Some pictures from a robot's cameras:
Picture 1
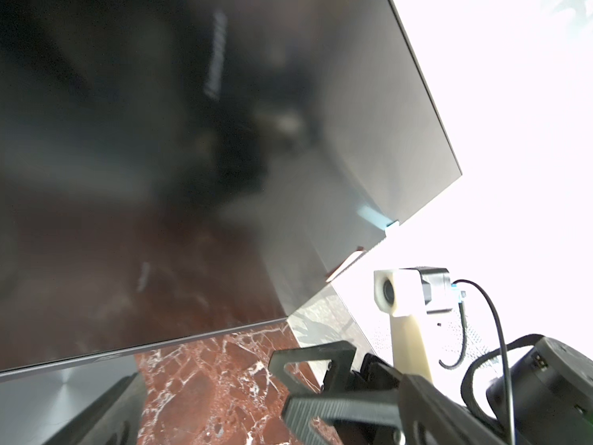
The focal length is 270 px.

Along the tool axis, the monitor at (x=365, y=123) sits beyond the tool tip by 13.7 cm.
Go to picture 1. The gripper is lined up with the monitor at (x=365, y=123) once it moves 6.6 cm right and 7.0 cm up.
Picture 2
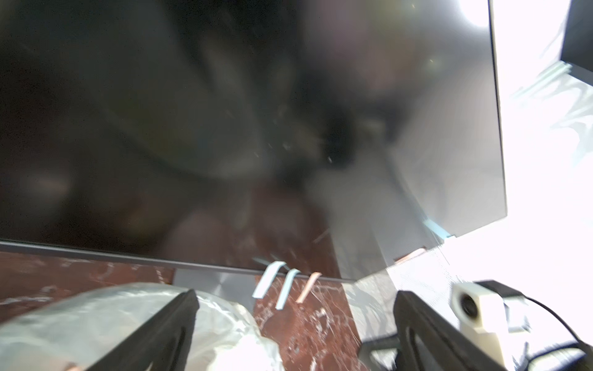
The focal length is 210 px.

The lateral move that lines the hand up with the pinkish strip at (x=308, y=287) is 2.8 cm right.
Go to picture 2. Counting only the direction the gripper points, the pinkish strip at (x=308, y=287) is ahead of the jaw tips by 23.4 cm.
